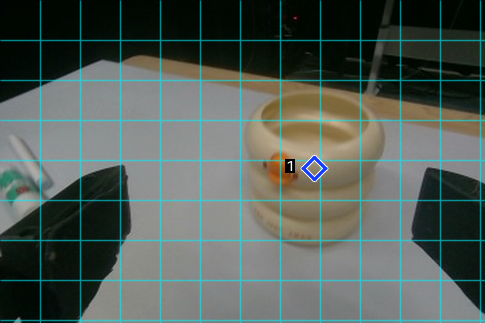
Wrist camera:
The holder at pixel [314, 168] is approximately 3.6 inches in width.
